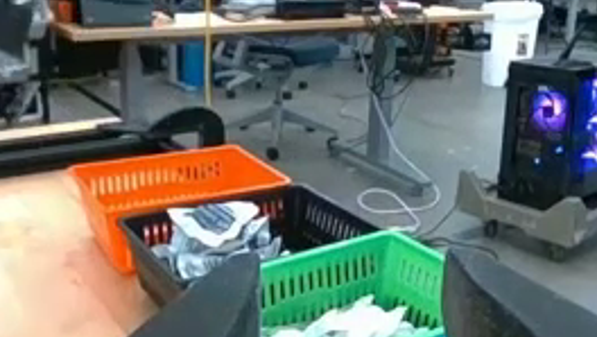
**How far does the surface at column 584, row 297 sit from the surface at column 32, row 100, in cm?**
about 171.1 cm

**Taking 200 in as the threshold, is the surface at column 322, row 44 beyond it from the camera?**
nope

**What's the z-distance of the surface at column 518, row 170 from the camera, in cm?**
about 239.8 cm

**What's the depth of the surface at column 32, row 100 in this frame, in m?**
about 2.185 m

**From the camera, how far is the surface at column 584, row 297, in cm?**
about 210.0 cm

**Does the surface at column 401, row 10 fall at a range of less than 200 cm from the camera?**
nope

